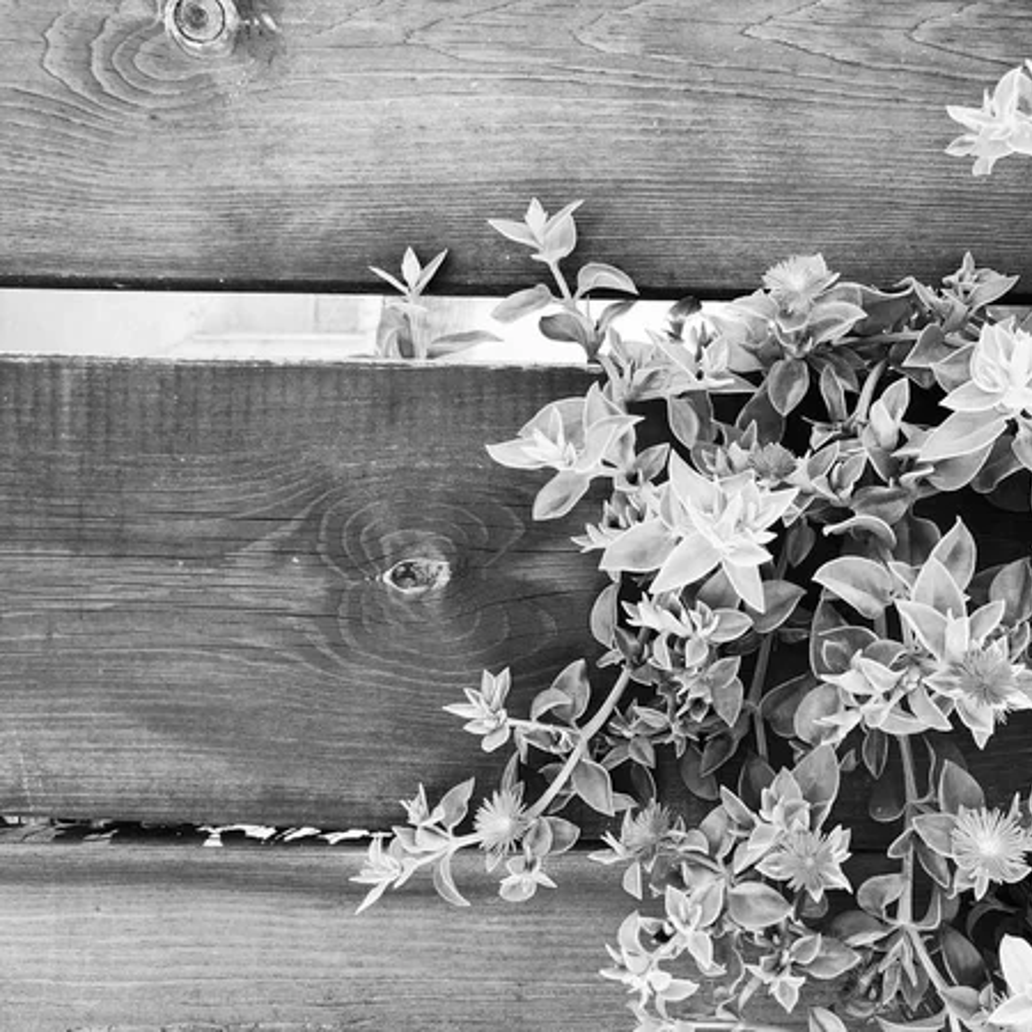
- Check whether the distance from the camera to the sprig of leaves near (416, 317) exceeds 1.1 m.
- No
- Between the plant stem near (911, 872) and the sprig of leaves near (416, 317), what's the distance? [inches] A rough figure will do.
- My estimate is 8 in.
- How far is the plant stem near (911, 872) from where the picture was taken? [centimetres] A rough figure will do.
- Roughly 46 cm from the viewpoint.
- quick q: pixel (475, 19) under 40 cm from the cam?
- No
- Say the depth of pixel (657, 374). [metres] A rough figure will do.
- Depth: 0.47 m.
